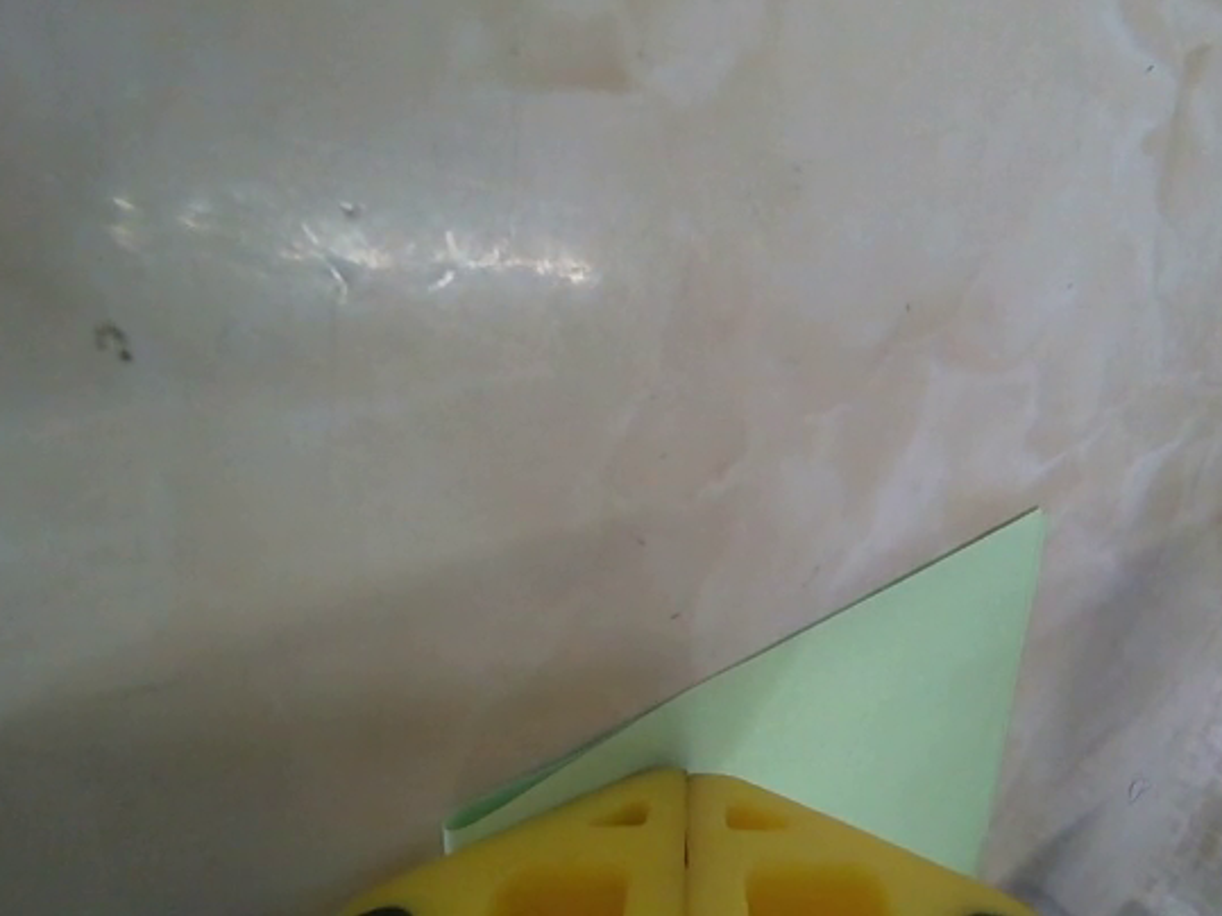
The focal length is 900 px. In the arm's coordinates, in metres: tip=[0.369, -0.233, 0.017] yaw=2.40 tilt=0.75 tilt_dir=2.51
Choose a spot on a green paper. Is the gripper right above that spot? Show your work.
Green paper: at (871, 717)
Spot straight below the gripper: (673, 808)
Gap right in the picture ~ 0.034 m
Gap up in the picture ~ -0.004 m
Picture right, in the arm's axes = (cos(yaw), sin(yaw)) = (cos(2.40), sin(2.40)) = (-0.737, 0.675)
Picture up, in the arm's axes = (-sin(yaw), cos(yaw)) = (-0.675, -0.737)
Move = gap right * picture right + gap up * picture up = 0.034 * (-0.737, 0.675) + (-0.004) * (-0.675, -0.737) = (-0.022, 0.026) m
Target = tip + move = (0.369, -0.233) + (-0.022, 0.026) = (0.347, -0.207) m
Length of the move = sqrt((-0.022)**2 + 0.026**2) = 0.034 m
Lined up (within 0.02 m)? 0.034 >= 0.02, so no
